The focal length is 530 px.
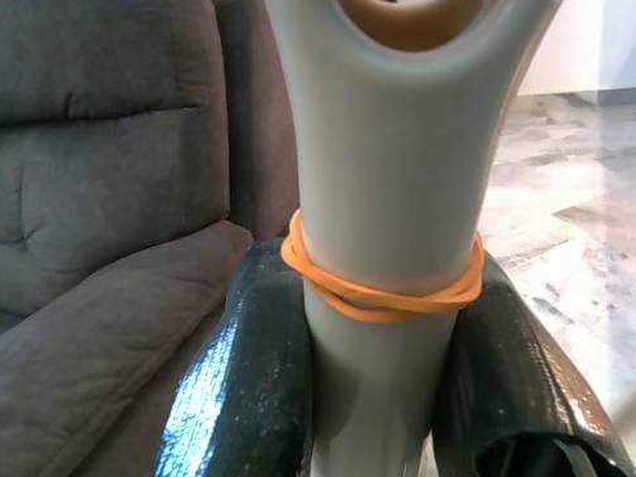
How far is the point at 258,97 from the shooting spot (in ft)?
2.84

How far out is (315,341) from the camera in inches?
2.65

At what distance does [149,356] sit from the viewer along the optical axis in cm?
61.4

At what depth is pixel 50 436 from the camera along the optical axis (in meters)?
0.51

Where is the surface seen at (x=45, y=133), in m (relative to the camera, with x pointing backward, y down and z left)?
(-0.844, -0.169, 0.437)

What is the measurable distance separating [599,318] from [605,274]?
0.19 meters

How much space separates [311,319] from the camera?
6.6cm

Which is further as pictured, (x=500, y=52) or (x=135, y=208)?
(x=135, y=208)

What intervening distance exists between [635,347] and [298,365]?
1.29 metres

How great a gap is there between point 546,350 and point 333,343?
0.087ft

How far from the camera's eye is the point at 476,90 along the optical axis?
6.5cm

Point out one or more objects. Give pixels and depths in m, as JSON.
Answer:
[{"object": "cream brush handle", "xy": [388, 242], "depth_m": 0.058}]

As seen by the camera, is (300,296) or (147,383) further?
(147,383)

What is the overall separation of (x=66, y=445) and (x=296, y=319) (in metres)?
0.54

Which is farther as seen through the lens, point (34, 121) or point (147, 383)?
point (34, 121)

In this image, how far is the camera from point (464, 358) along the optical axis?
0.218ft

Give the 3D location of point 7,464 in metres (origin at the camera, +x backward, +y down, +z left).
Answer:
(-0.473, 0.200, 0.275)

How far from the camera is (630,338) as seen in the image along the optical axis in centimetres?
115.5
